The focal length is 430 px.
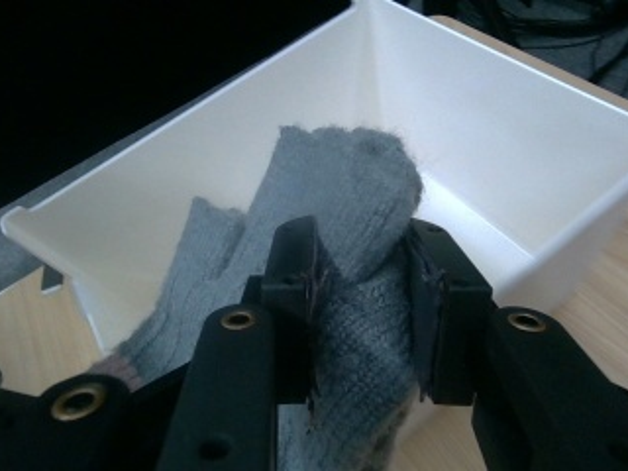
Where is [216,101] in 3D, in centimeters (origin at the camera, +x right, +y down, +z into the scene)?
(-6.4, -8.9, 28.2)

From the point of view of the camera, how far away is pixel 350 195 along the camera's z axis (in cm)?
9.7

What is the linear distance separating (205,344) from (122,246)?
0.271 meters

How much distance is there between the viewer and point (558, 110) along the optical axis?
22.8cm

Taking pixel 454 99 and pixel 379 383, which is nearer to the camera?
pixel 379 383

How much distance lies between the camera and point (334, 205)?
0.100 m

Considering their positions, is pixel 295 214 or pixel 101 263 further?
pixel 101 263

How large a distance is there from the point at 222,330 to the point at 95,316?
0.240m

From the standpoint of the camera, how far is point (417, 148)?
36.7 centimetres

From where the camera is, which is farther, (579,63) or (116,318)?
(579,63)

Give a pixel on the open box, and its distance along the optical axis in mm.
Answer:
(489,126), 280 mm

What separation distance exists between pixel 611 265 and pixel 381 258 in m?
0.291

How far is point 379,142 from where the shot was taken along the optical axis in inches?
4.41

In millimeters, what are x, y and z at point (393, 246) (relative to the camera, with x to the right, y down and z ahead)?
(18, 2, 96)

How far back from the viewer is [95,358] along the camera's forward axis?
1.168 feet

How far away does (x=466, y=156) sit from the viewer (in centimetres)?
31.9

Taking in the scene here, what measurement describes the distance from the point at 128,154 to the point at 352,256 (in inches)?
8.75

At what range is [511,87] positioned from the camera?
246mm
